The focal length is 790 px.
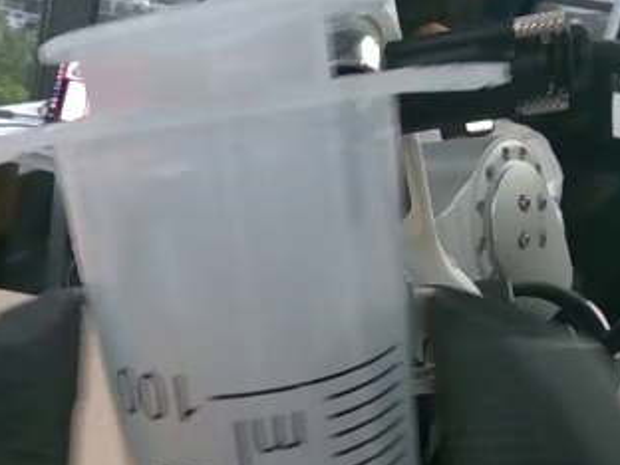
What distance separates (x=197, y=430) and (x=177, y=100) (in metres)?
0.034

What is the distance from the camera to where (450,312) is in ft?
0.292

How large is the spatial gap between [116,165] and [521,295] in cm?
21.6

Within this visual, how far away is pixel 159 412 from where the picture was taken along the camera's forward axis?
8.3cm

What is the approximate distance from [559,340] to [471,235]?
17.3 centimetres

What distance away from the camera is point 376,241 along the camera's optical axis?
3.32 inches

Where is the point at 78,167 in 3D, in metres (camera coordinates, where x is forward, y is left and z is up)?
(0.081, 0.024, 0.007)

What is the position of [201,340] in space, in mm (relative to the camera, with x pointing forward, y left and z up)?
(80, 11, -11)

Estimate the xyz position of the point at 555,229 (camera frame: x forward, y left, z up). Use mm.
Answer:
(286, -82, 1)

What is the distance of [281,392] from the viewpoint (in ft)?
0.261

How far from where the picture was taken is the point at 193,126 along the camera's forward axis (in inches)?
3.03

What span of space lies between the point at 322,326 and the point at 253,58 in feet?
0.090

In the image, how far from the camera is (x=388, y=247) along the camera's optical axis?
0.086m

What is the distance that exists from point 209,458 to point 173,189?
1.12 inches

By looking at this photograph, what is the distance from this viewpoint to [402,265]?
0.293 feet

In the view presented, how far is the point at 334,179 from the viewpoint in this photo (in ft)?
0.263

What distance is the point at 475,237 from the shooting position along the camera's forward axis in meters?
0.255
